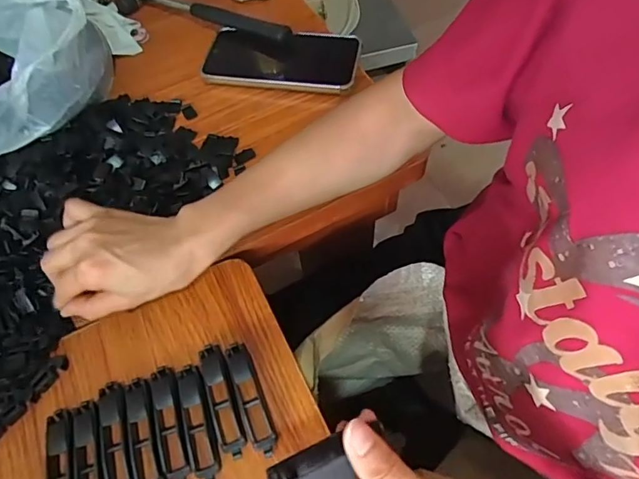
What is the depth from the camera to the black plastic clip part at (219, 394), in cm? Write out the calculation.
Opposite edges: (207, 347), (236, 455)
Actual size parallel to the image plane ≈ 8.0 cm
Apparent size = √((236 - 207)² + (455 - 347)²) = 112 px
Focal length ≈ 490 px
Distance from the camera = focal length · actual size / apparent size = 490 · 8.0 / 112 = 35.0 cm
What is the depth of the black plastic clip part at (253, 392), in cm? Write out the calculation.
Opposite edges: (232, 345), (268, 453)
Actual size parallel to the image plane ≈ 8.1 cm
Apparent size = √((268 - 232)² + (453 - 345)²) = 114 px
Distance from the camera = focal length · actual size / apparent size = 490 · 8.1 / 114 = 34.8 cm
